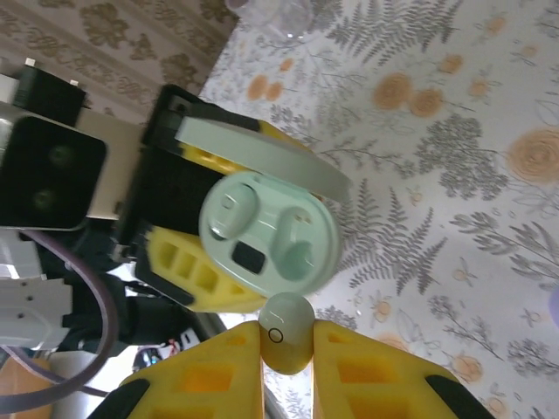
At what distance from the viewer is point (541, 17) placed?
268mm

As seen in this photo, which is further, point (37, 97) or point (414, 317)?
point (414, 317)

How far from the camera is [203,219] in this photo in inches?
5.30

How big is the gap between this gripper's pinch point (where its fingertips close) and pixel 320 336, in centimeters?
1.6

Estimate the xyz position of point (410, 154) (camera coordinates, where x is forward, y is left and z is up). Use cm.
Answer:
(31.1, -11.8, 5.0)

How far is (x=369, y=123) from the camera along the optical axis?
0.348 metres

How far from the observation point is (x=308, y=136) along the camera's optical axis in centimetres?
40.0

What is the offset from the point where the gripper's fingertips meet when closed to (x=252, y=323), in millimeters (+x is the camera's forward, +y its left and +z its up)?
(-4, 9, 6)

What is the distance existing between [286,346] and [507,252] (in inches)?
8.84

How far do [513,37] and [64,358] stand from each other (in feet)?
2.580

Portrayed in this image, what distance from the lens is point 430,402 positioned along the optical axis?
2.16 inches

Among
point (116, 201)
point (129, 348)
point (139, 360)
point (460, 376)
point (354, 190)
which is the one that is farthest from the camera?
point (129, 348)

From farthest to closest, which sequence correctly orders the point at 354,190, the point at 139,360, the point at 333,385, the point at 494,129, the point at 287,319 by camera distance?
the point at 139,360
the point at 354,190
the point at 494,129
the point at 287,319
the point at 333,385

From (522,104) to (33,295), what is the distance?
47.2 cm

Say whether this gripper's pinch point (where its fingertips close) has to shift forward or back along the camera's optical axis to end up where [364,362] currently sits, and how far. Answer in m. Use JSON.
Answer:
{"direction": "back", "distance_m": 0.022}

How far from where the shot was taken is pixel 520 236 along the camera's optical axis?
0.240 m

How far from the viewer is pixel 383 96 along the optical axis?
34.6 cm

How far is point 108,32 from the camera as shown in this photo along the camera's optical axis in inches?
21.50

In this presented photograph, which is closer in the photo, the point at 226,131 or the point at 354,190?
the point at 226,131

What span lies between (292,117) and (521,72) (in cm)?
23.9

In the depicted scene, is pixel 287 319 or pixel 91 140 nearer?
pixel 287 319

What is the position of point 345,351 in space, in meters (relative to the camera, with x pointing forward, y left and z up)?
(0.072, -0.014, -0.030)

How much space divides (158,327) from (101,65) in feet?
1.430

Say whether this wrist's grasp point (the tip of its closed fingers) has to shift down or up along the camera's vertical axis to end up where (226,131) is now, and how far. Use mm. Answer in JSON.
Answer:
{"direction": "up", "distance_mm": 57}

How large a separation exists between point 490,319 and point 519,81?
186mm

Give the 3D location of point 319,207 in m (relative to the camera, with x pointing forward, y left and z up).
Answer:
(0.114, -0.012, 0.001)

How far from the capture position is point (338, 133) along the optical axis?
0.372 metres
